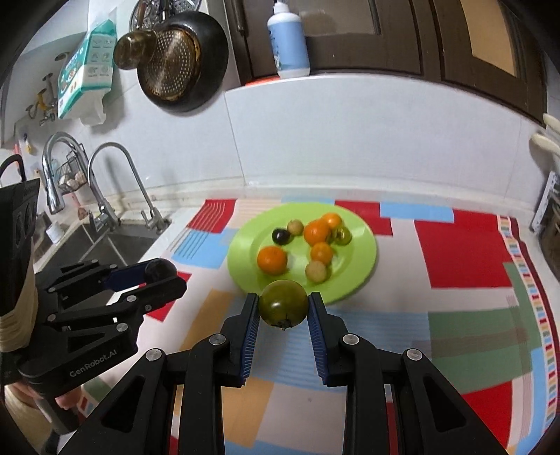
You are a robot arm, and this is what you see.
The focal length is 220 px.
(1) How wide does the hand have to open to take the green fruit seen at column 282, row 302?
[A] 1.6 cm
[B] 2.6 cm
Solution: B
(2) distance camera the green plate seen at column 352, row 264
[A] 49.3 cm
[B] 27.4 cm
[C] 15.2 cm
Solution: B
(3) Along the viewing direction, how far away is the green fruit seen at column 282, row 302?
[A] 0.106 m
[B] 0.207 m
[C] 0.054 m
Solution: A
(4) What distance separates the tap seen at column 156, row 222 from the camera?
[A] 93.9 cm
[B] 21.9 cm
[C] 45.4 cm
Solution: C
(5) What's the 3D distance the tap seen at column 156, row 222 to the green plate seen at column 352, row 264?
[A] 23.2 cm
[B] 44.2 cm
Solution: B
